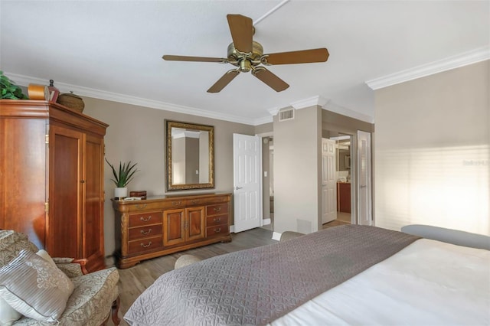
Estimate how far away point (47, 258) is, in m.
1.529
